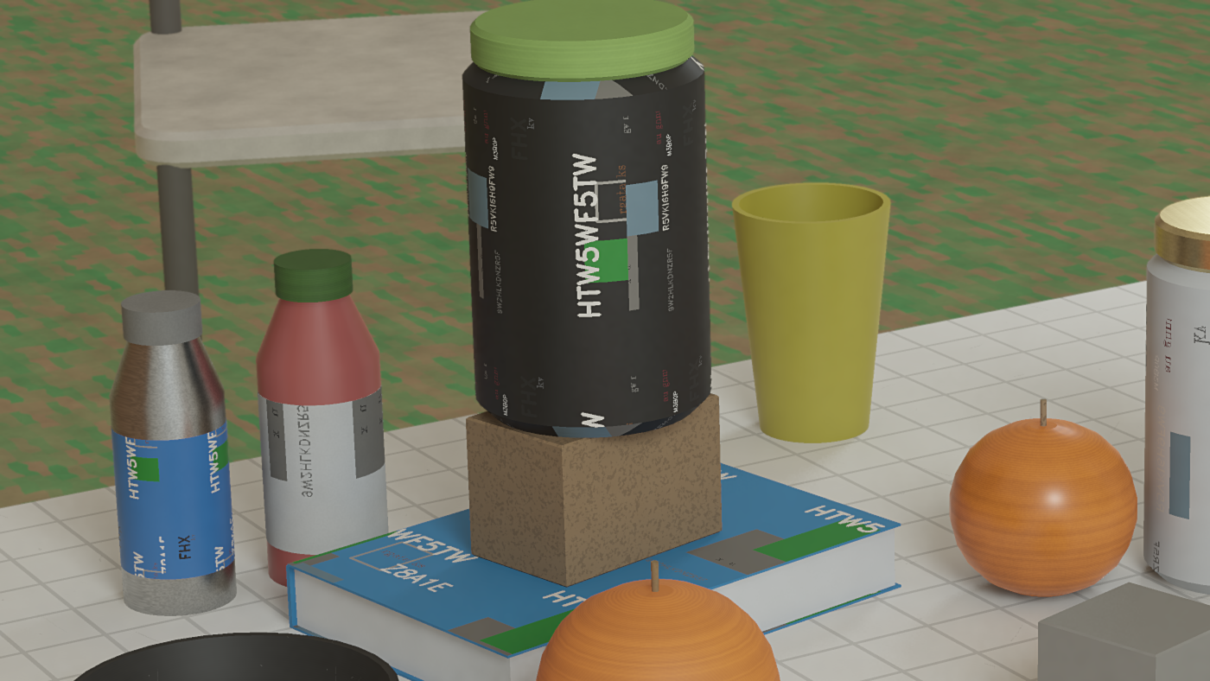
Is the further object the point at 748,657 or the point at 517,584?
the point at 517,584

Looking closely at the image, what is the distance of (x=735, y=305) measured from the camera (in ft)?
13.71

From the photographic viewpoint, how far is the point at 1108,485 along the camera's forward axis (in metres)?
1.42

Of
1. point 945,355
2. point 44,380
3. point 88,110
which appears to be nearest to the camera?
point 945,355

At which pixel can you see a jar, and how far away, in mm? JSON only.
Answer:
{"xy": [588, 216], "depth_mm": 1362}

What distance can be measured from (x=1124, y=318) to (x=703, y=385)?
0.44 meters

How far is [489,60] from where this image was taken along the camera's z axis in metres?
1.37

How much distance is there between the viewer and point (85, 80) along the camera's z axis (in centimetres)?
534.3

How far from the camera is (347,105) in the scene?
314.5cm

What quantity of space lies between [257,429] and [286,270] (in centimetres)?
237.2

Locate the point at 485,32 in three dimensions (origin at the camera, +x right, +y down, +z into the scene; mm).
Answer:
(-43, -111, 1369)

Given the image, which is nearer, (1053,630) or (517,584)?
(1053,630)

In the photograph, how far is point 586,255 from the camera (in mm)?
1366

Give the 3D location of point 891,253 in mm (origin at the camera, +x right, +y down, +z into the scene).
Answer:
(328, -100, 4362)

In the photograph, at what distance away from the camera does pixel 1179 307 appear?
141.6 cm

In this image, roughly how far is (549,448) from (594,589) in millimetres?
55

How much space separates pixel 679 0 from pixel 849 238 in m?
4.17

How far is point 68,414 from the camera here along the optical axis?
12.720 feet
